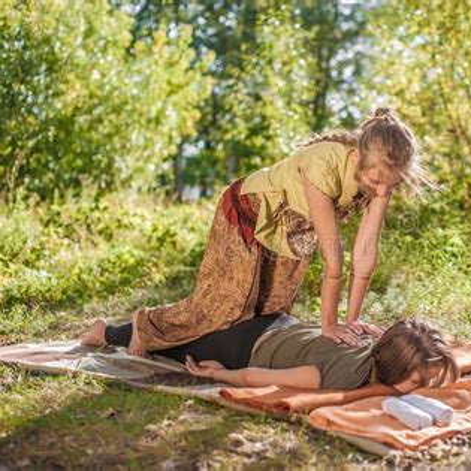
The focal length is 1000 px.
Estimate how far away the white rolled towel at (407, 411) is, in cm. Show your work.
Opposite edges: (382, 401), (431, 426)
Real size ≈ 19.6 cm
Apparent size = √((431 − 382)² + (426 − 401)²) = 55 px
Distance from the camera = focal length × real size / apparent size = 1000 × 19.6 / 55 = 356.4 cm
